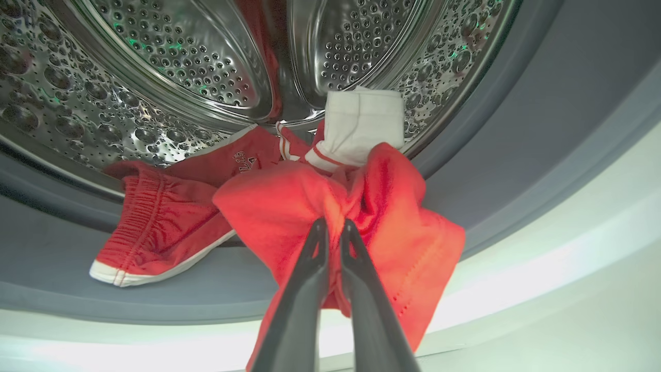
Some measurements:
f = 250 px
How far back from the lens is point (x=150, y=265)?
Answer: 14.5 cm
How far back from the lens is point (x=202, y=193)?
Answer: 20.4 cm
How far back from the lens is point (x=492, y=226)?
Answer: 11.0 cm
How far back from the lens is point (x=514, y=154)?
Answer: 10.0 cm
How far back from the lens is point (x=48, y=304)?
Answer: 11.4 cm
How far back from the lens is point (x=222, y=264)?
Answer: 16.9 cm
